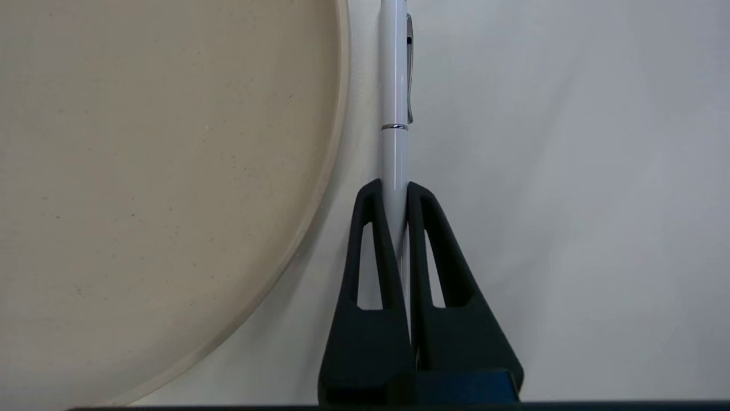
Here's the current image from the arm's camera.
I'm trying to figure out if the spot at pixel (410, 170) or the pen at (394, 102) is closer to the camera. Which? The pen at (394, 102)
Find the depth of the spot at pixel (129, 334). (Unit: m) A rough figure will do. 0.12 m
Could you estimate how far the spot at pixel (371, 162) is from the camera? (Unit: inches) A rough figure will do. 5 in
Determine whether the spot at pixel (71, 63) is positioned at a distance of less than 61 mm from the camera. No
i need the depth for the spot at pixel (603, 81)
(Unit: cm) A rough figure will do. 14 cm
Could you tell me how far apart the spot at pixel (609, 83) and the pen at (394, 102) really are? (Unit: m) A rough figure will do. 0.10 m
